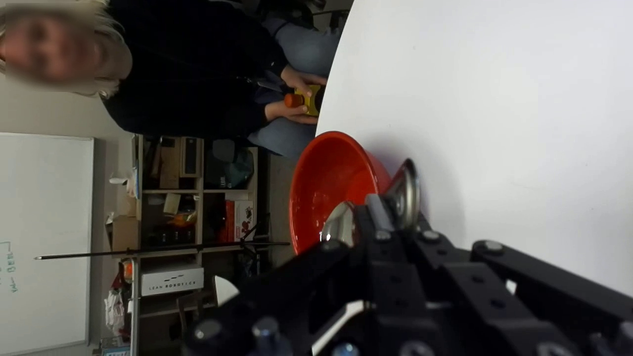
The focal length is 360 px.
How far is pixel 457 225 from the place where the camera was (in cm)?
30.1

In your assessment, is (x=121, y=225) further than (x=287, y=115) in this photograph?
Yes

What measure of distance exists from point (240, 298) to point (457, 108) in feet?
0.860

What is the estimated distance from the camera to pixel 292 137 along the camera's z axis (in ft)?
3.321

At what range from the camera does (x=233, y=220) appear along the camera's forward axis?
7.121ft

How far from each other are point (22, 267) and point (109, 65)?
1364 mm

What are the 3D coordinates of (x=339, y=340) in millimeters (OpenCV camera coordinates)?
(6, 39, 86)

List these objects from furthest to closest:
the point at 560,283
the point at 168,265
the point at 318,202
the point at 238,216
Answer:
the point at 238,216 → the point at 168,265 → the point at 318,202 → the point at 560,283

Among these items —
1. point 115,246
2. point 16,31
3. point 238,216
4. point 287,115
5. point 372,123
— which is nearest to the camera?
point 372,123

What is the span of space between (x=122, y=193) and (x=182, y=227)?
1.163 ft

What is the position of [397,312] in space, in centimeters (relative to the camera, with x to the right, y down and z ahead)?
(1.9, 3.1, 8.3)

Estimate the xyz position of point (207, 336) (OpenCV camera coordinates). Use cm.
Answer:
(-2.4, 3.6, 8.1)

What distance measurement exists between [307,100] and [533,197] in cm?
73.8

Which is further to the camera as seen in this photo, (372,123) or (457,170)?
(372,123)

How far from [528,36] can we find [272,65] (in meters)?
0.833

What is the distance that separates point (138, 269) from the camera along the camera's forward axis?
1.702 meters

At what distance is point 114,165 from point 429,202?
6.306 ft

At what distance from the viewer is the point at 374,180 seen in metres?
0.305

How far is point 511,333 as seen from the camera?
2.95 inches

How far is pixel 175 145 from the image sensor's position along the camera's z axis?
1.984 m

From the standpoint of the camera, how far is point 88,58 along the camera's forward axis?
842mm

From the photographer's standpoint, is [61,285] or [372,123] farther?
[61,285]

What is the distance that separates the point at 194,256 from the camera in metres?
2.002
